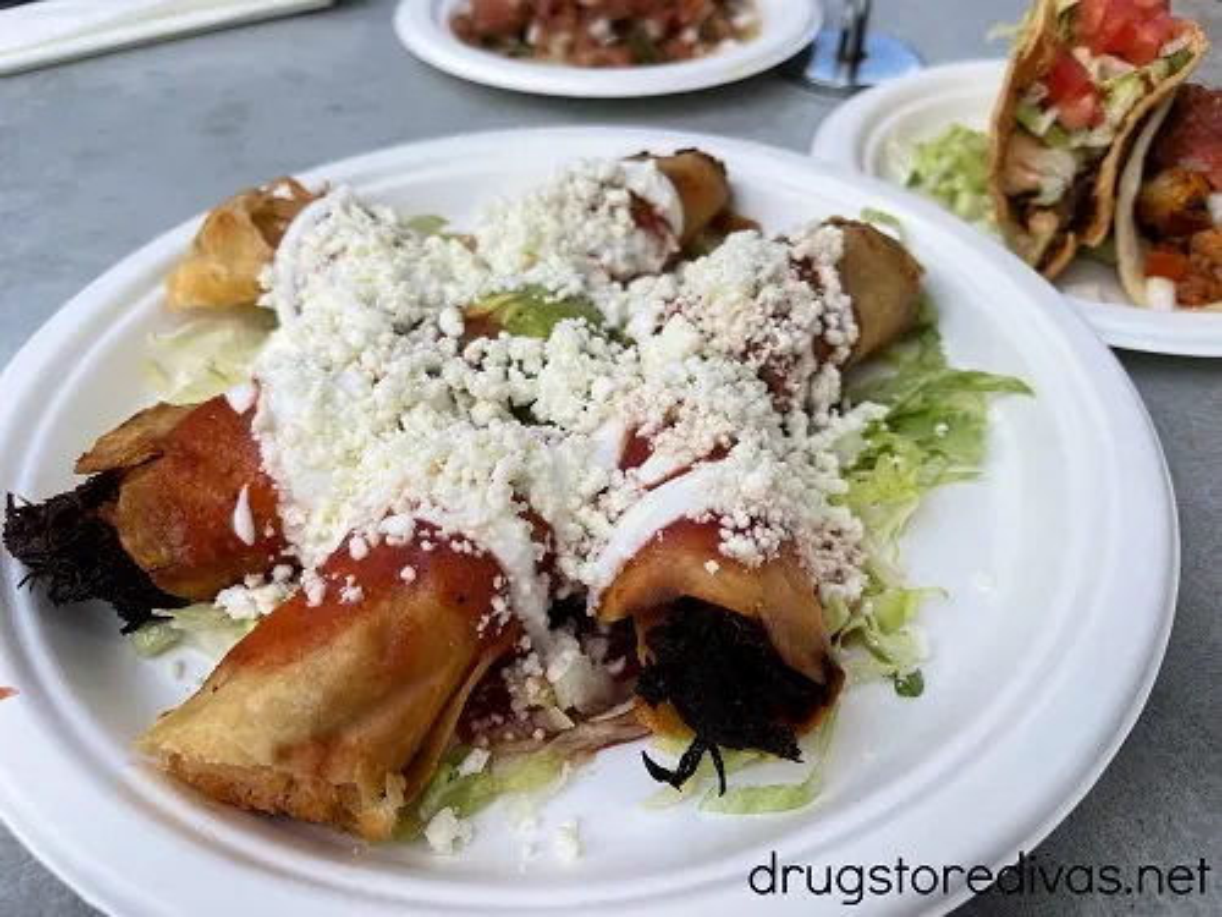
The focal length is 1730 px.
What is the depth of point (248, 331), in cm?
46.9
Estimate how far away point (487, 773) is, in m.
0.35
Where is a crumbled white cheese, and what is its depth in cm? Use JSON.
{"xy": [578, 387], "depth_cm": 40.2}
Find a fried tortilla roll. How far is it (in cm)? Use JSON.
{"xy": [345, 688], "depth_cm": 33.9}
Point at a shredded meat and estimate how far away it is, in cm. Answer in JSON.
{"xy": [724, 688], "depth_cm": 34.0}
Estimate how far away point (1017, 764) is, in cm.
32.5
